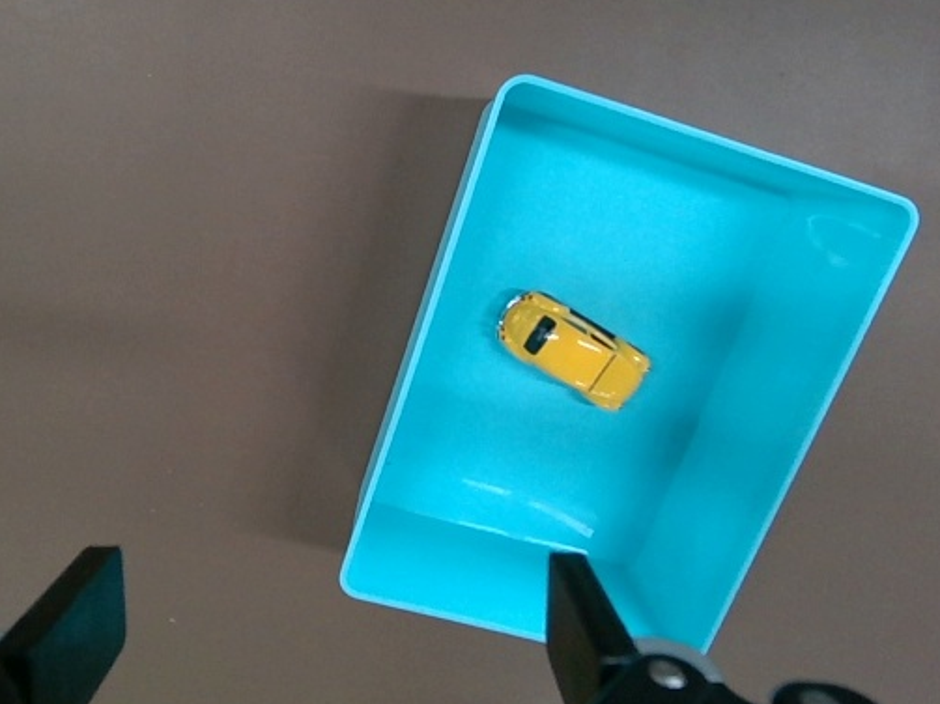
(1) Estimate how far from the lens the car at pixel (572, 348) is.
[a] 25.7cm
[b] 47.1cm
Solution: [b]
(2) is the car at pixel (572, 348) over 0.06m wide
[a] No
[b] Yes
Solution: [a]
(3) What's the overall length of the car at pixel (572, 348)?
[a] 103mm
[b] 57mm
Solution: [a]
